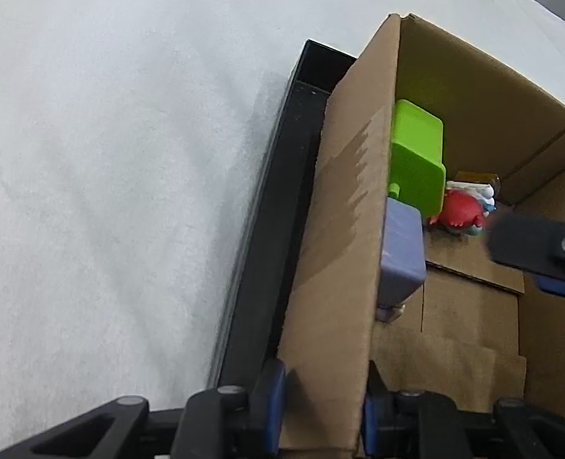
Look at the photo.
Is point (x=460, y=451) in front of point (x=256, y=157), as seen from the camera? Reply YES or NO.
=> YES
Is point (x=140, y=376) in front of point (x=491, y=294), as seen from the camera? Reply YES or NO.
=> YES
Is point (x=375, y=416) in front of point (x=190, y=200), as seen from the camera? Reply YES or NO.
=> YES
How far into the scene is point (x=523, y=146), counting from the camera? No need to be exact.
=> Point (x=523, y=146) sits about 25cm away.
